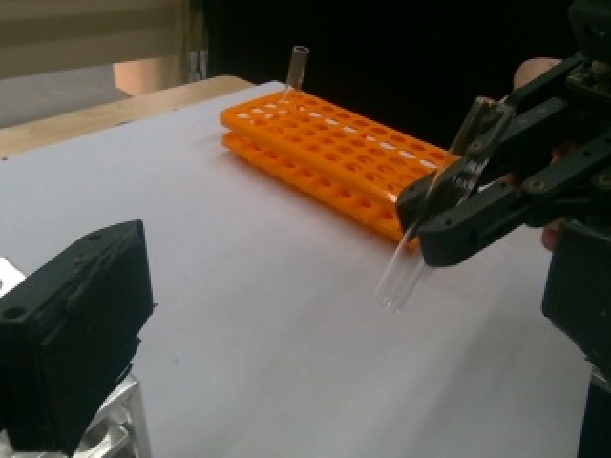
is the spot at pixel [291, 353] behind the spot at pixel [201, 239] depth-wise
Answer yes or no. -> No.
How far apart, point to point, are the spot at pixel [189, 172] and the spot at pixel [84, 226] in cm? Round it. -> 12 centimetres.
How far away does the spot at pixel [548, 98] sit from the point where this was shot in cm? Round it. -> 20 centimetres.
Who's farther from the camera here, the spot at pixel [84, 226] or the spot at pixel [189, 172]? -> The spot at pixel [189, 172].
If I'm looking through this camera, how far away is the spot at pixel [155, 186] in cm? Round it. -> 38 centimetres.
